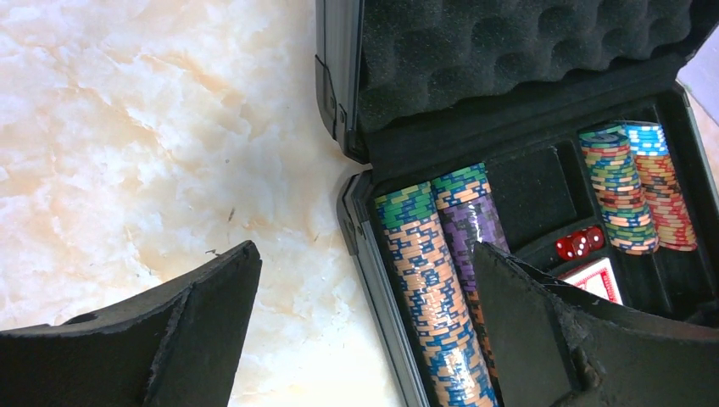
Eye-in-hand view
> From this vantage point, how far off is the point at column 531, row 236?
The estimated depth of the point at column 531, row 236 from the camera is 0.30 metres.
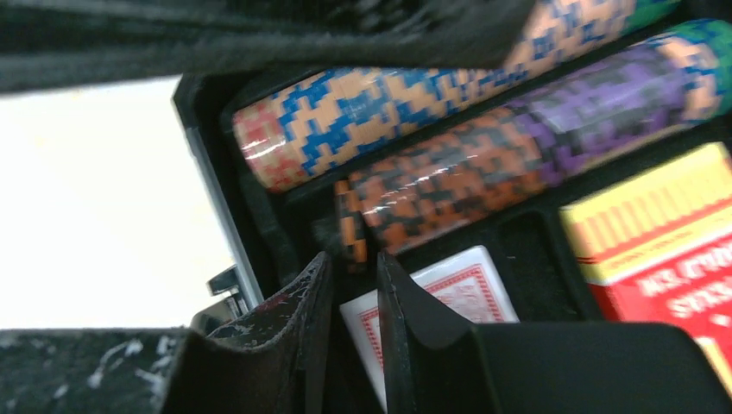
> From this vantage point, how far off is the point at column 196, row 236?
The estimated depth of the point at column 196, row 236 from the camera is 0.19 metres.
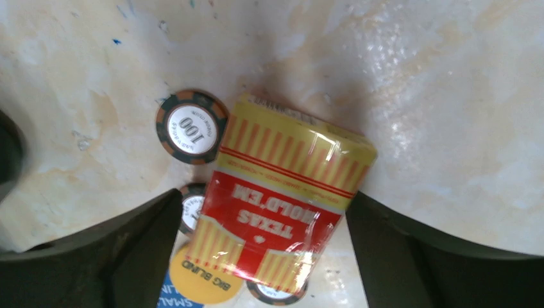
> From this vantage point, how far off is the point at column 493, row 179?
The estimated depth of the point at column 493, row 179 from the camera is 0.14 metres.
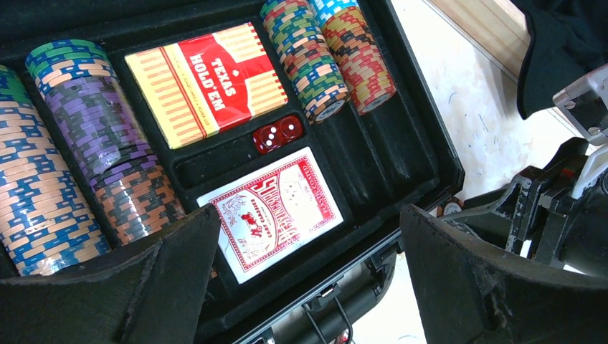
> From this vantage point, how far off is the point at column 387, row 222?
The estimated depth of the point at column 387, row 222 from the camera is 0.24 metres.
